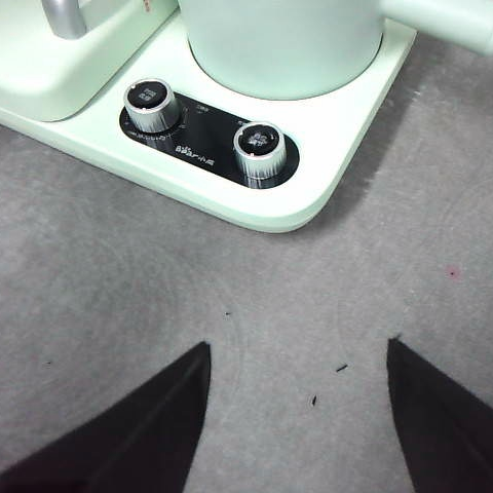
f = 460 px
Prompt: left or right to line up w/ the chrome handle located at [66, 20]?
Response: Left.

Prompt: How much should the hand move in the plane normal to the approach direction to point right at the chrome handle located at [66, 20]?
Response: Left 15.4 cm; up 10.0 cm.

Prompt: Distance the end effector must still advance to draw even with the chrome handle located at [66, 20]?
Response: 24.0 cm.

